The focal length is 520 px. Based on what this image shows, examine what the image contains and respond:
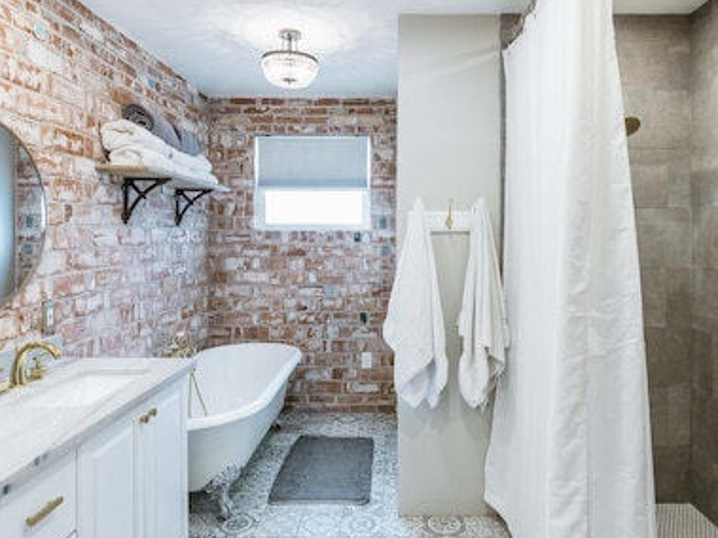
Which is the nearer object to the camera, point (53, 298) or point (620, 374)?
point (620, 374)

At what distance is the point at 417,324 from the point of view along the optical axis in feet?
7.94

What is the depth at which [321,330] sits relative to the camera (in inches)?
161

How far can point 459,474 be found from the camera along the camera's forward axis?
8.46ft

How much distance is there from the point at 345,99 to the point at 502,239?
204 centimetres

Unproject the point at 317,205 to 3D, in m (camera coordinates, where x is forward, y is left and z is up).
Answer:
(4.16, 0.32, 0.50)

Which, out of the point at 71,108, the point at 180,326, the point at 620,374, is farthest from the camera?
the point at 180,326

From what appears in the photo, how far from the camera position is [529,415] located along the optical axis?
6.38ft

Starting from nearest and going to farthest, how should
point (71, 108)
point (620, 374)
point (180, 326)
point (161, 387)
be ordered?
point (620, 374), point (161, 387), point (71, 108), point (180, 326)

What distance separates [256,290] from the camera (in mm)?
4163

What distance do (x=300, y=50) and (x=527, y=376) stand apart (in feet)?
7.14

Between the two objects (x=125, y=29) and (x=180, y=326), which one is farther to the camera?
(x=180, y=326)

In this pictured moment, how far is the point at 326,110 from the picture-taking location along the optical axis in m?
4.04

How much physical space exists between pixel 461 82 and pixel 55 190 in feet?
6.22

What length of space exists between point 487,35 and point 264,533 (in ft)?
8.59

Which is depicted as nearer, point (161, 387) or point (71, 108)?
point (161, 387)

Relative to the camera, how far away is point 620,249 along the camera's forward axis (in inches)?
57.7

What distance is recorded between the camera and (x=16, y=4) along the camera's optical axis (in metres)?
2.08

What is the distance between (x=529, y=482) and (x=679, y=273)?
4.46ft

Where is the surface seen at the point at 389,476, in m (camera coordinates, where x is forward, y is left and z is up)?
(3.02, -0.18, -1.20)

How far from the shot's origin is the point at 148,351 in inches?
125

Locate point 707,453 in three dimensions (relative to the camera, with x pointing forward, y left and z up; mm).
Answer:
(2418, -1673, -884)

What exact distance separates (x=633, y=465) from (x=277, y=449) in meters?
2.44
